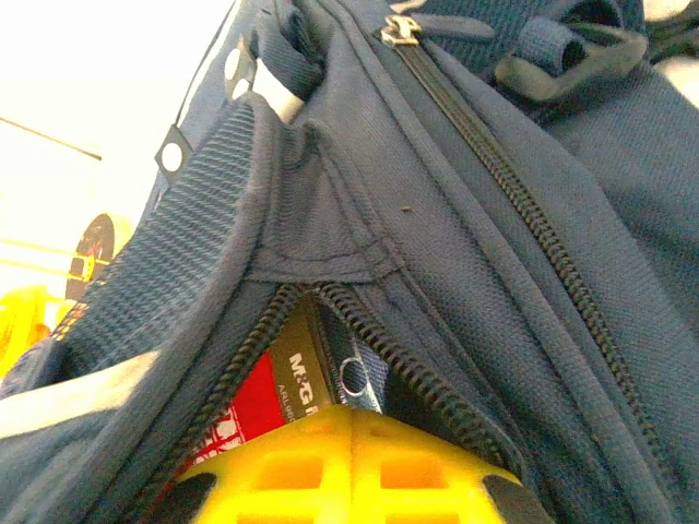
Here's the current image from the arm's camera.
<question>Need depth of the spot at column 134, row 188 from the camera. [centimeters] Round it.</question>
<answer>58 cm</answer>
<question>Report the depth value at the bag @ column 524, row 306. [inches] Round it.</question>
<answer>3 in</answer>
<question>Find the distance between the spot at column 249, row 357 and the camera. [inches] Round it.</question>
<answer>3 in</answer>
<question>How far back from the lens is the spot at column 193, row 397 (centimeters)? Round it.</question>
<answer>7 cm</answer>
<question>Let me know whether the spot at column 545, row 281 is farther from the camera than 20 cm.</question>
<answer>no</answer>
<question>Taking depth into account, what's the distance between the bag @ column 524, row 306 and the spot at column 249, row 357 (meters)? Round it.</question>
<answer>0.05 m</answer>
